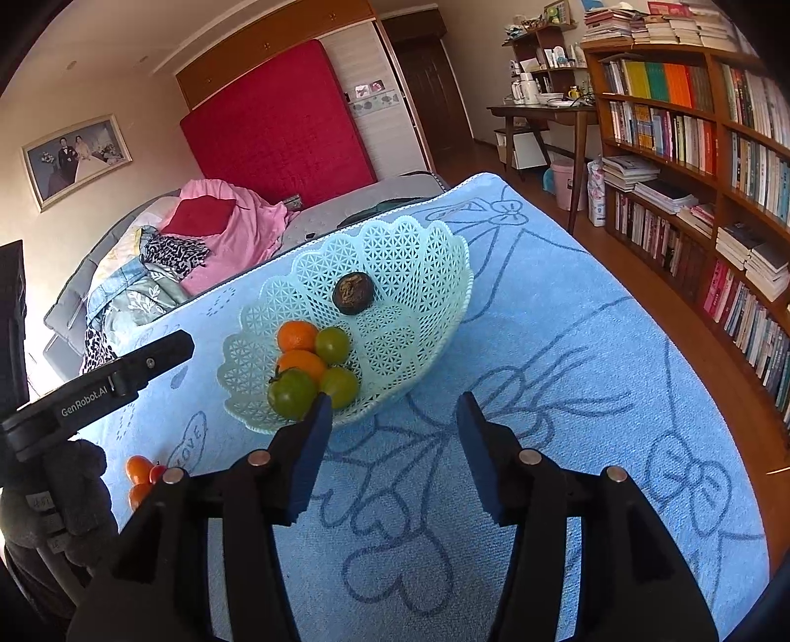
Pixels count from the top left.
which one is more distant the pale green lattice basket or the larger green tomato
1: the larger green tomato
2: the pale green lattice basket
2: the pale green lattice basket

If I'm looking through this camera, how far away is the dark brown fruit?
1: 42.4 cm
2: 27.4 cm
2: 27.4 cm

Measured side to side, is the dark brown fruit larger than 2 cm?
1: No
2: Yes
2: Yes

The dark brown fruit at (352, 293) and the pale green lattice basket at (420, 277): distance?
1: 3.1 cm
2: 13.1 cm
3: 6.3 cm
3: 6.3 cm

